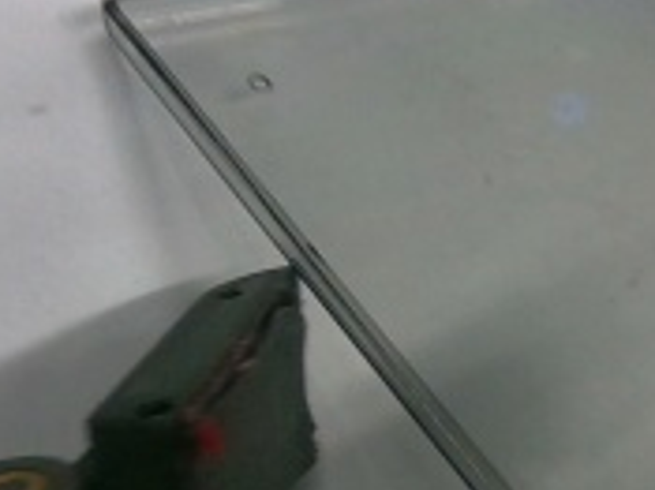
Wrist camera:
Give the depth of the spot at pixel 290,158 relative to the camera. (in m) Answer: 0.111m
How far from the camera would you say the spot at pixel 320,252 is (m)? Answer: 0.107m
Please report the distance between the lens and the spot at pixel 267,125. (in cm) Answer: 11.2cm
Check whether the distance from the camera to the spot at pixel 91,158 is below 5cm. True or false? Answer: false
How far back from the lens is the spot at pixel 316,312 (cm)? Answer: 10.3cm
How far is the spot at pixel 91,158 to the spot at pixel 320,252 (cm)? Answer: 3.2cm
